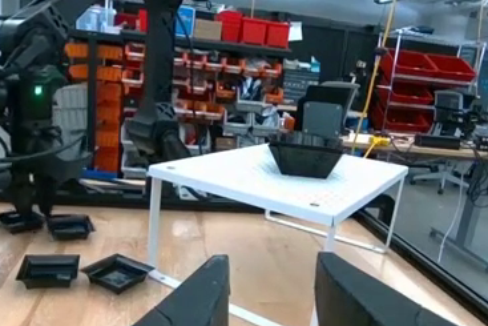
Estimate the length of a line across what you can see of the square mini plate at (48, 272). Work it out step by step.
Actual span ≈ 6.1 cm
Opposite edges: (19, 272), (76, 272)
Span in the image = 76 − 19 = 57 px
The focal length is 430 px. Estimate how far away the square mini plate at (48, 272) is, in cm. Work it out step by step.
Depth = focal length × actual span / span in the image = 430 × 6.1 / 57 = 46.0 cm
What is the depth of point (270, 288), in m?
0.523
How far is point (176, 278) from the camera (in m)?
0.519
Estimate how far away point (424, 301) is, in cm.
52.8
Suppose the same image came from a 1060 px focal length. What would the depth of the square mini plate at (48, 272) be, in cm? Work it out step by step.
Depth = focal length × actual span / span in the image = 1060 × 6.1 / 57 = 113.4 cm
